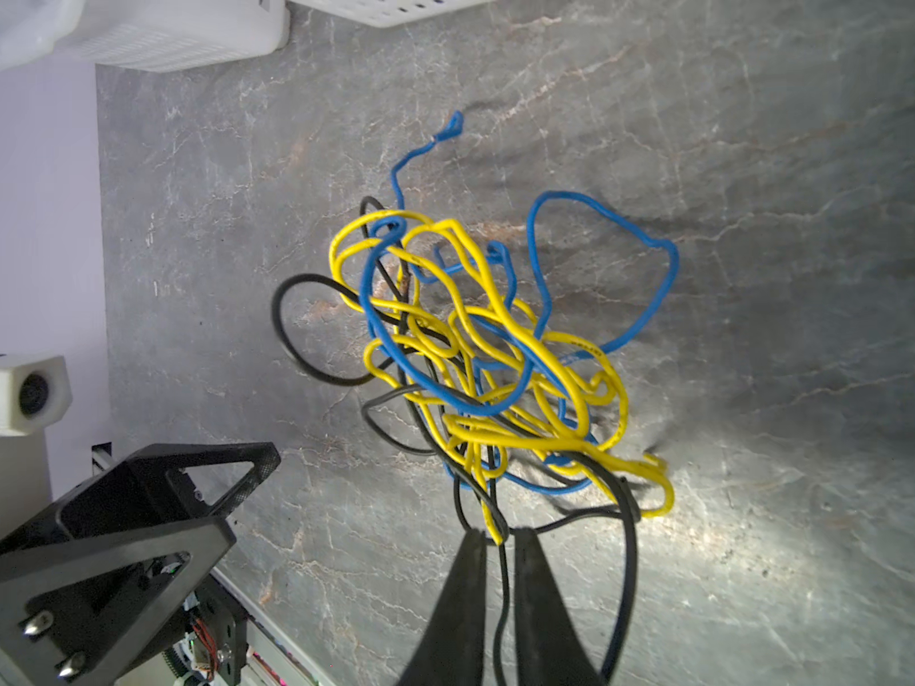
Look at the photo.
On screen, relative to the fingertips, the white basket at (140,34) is higher.
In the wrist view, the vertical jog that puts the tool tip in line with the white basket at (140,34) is 12.9 centimetres up.
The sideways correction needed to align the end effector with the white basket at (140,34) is 19.8 centimetres to the left.
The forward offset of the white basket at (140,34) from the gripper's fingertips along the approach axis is 20.2 centimetres.
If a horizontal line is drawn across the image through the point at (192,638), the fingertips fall above it.
